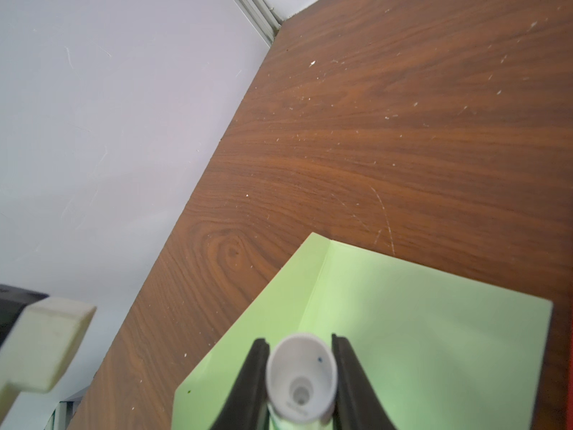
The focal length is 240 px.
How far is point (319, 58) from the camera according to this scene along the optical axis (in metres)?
0.361

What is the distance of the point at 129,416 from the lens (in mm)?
262

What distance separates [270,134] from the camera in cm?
36.1

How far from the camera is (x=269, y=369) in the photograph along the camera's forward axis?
0.227 feet

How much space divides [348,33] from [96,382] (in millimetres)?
588

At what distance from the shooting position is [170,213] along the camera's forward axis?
1.525ft

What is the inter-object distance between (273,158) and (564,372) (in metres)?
0.293

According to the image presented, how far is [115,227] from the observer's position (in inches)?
16.23

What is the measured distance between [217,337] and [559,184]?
0.872 ft

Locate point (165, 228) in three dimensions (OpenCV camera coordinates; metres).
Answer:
(-0.233, 0.025, 0.462)

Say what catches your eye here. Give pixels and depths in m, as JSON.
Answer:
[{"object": "glue stick", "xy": [301, 375], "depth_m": 0.070}]

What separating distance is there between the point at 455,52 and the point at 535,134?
106 mm

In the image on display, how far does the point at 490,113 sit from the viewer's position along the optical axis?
15.6cm

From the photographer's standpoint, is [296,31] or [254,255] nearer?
[254,255]

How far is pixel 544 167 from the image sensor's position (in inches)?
4.87

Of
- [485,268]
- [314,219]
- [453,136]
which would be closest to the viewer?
[485,268]

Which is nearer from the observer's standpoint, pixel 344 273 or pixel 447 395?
pixel 447 395

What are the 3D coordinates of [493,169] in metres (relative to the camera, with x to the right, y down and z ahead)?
(0.124, -0.026, 0.139)
